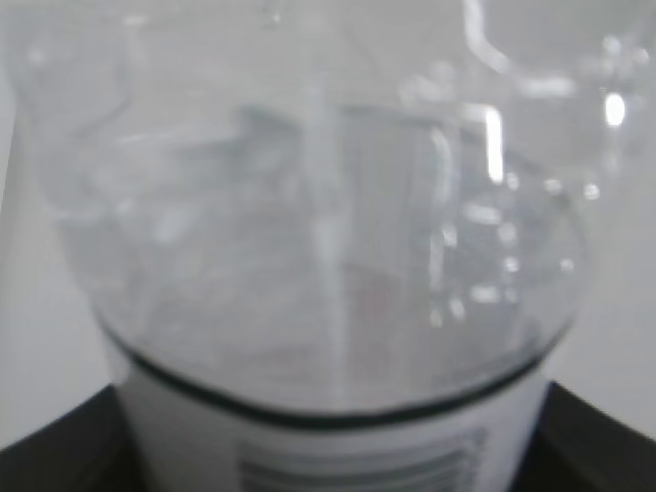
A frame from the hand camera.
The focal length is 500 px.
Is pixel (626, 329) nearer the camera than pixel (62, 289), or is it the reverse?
That would be pixel (626, 329).
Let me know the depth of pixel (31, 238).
It's roughly 39.9 cm from the lens.
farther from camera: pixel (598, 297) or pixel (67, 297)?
That's pixel (67, 297).
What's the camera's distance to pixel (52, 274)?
It's roughly 39.0 cm from the lens.
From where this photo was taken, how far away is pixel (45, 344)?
I'd estimate 37.8 cm.
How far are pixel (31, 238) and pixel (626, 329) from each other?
approx 41.5 cm
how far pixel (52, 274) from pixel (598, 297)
Around 37.9 cm, point to point.
